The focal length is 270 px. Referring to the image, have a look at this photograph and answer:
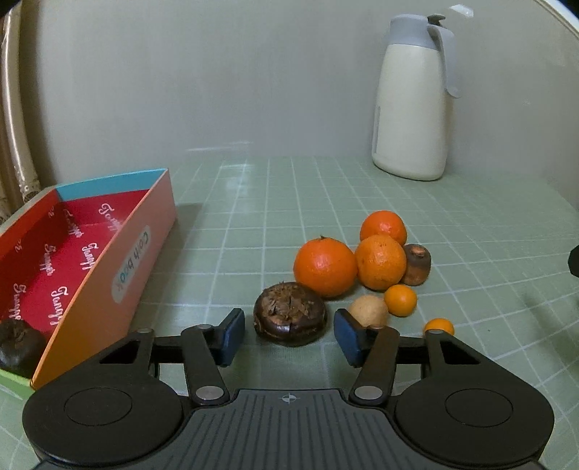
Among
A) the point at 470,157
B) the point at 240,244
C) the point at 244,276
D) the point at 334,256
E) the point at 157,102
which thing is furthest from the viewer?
the point at 470,157

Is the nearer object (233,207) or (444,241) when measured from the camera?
(444,241)

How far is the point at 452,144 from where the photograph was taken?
45.3cm

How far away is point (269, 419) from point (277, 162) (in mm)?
416

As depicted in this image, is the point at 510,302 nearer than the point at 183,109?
Yes

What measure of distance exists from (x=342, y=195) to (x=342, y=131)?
19.9cm

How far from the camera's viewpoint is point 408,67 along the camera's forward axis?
0.924 ft

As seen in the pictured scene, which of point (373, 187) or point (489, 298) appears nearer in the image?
point (489, 298)

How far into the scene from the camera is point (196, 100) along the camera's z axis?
0.414 metres

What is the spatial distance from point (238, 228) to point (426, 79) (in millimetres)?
315

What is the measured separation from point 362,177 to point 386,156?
0.182ft

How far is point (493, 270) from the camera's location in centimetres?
20.0

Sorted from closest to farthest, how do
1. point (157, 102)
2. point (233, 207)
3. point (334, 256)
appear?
point (334, 256) → point (233, 207) → point (157, 102)

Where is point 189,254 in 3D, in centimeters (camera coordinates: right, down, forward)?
(-8.5, 0.4, 22.4)

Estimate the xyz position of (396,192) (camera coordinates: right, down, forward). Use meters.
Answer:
(0.143, -0.076, 0.334)

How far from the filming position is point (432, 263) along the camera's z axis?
0.696 feet

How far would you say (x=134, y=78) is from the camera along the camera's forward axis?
37.5 cm

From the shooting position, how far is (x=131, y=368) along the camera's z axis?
0.210ft

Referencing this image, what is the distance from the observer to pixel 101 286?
4.78 inches

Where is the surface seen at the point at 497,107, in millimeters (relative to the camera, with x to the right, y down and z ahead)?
(455, -308, 394)

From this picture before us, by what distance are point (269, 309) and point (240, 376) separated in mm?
41

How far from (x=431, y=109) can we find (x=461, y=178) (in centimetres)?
16.0

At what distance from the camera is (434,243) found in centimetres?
23.6
